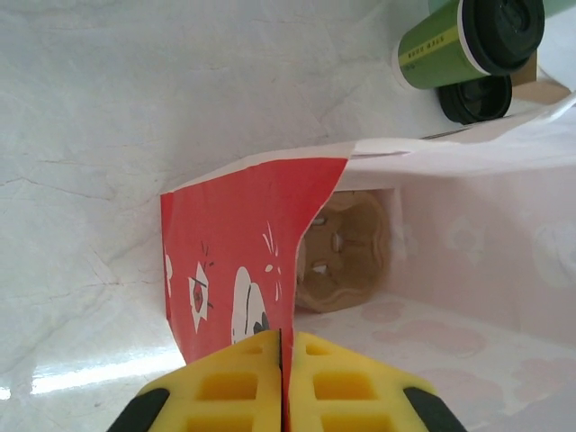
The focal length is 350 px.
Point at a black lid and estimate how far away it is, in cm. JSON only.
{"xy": [482, 99], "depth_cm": 42.7}
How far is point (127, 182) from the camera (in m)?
0.28
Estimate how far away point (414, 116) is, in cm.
40.9
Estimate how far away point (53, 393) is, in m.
0.27
